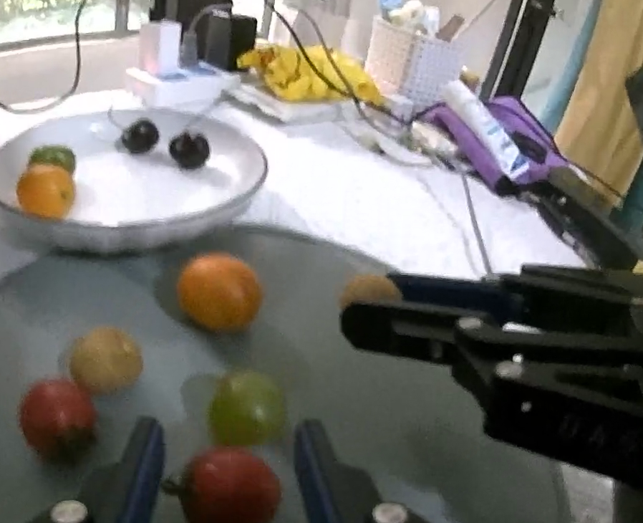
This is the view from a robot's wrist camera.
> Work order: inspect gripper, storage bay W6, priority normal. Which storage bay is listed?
Bay W6.
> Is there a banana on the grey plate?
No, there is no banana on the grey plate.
> Quick sanity check: the surface at <381, 195> more than 20 cm out from the camera? Answer yes or no.
Yes.
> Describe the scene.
Small round fruits or vegetables in red, green, orange and tan sit on a large grey plate, with a paler dish holding a few more behind it. Black gripper parts reach in from the right and the bottom. Cables, a yellow cloth, a white basket and a purple item lie on a white surface near a window.
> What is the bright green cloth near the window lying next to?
The bright cloth is yellow, not green; it's next to a white basket.
> Please tell me the depth of the surface at <97, 138> as seen from the camera. Measure in cm.
29.2 cm.
